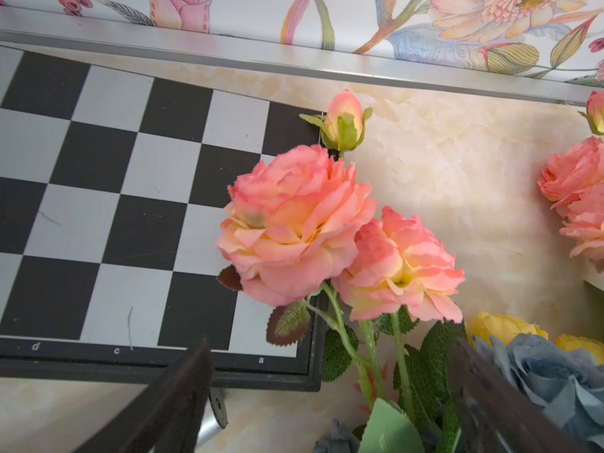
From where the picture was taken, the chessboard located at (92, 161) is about 15.5cm away.
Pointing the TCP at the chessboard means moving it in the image up.
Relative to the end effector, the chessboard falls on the left.
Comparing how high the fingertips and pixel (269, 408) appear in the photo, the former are higher.
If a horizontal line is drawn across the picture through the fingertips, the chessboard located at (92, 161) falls above it.
